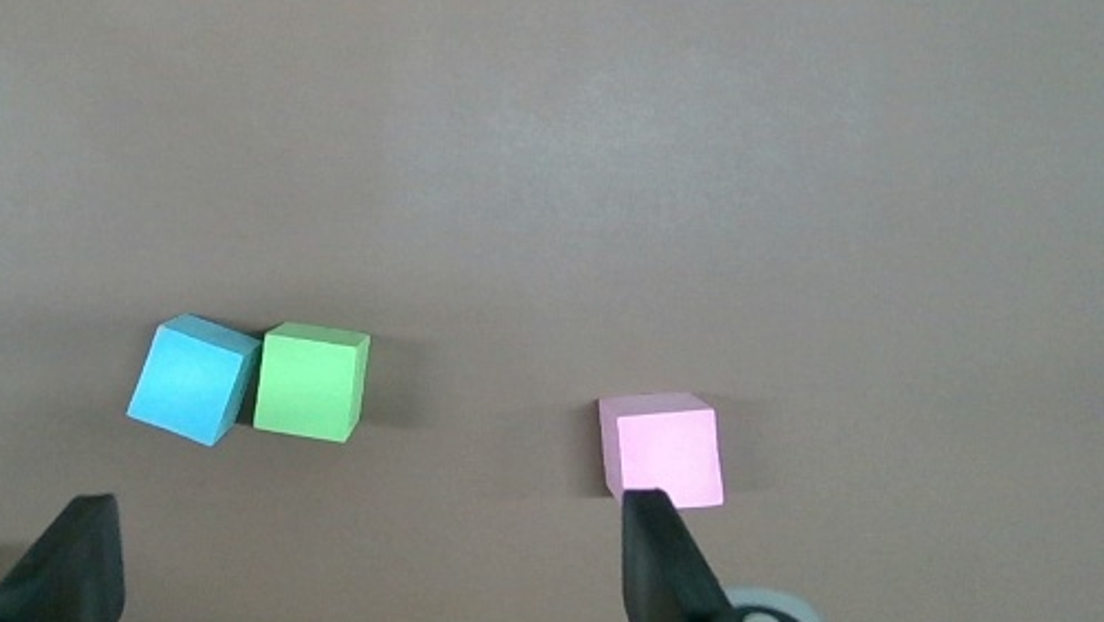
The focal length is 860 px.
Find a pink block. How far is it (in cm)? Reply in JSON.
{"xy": [657, 437], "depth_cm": 53.1}
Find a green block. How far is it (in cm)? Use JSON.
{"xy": [309, 365], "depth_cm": 53.4}
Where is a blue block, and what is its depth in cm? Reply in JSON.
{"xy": [197, 367], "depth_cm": 53.7}
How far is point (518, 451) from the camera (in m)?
0.591
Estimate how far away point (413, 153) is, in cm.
59.7
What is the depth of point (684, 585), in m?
0.116
